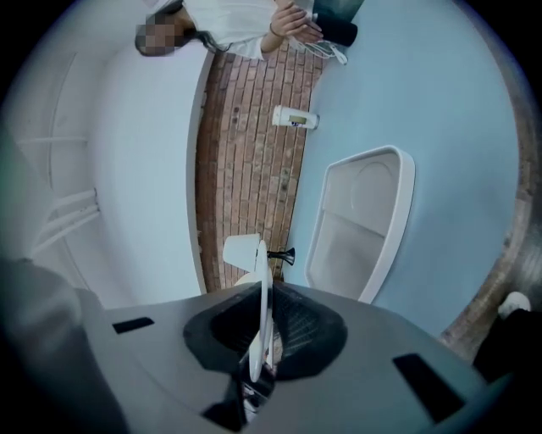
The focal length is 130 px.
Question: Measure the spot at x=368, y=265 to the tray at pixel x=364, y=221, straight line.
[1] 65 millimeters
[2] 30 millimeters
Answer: 1

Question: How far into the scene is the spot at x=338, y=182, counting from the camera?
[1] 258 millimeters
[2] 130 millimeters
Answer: 1

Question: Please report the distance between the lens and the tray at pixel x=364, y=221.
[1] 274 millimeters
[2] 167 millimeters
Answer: 2

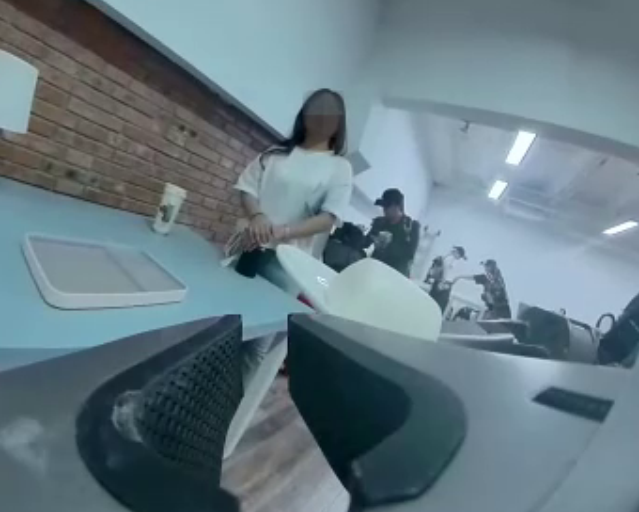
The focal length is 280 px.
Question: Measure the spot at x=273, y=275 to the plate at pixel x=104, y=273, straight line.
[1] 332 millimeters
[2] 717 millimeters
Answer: 2

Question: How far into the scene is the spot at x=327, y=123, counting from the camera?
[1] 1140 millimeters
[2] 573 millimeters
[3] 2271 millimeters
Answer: 1

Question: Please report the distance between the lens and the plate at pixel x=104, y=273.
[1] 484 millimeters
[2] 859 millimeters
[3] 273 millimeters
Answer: 1

